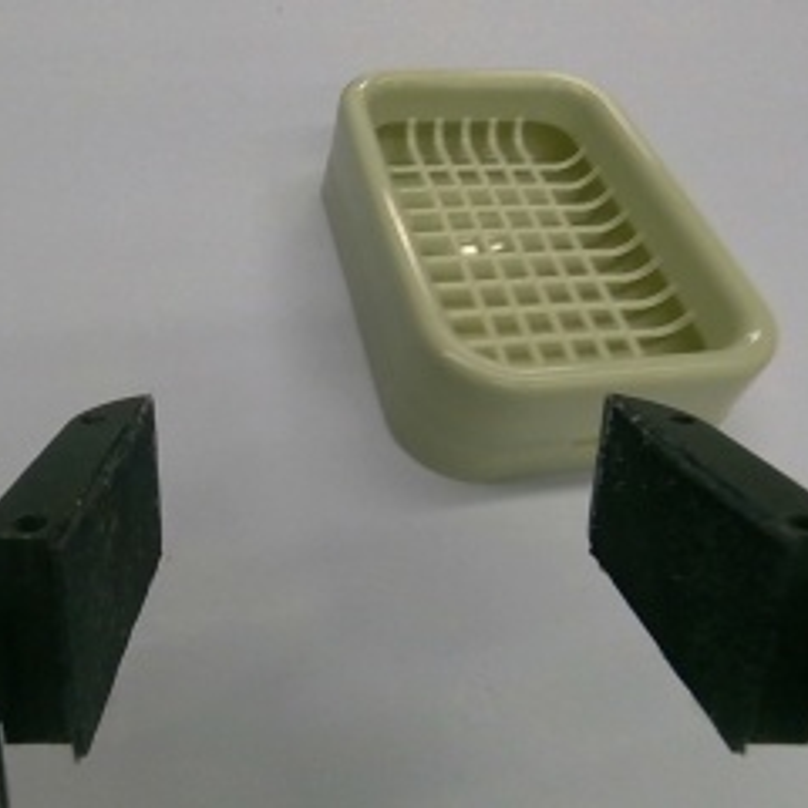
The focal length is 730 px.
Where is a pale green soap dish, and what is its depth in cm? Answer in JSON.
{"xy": [550, 287], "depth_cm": 18.9}
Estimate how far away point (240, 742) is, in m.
0.132
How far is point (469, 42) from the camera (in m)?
0.298
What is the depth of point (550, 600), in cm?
15.3
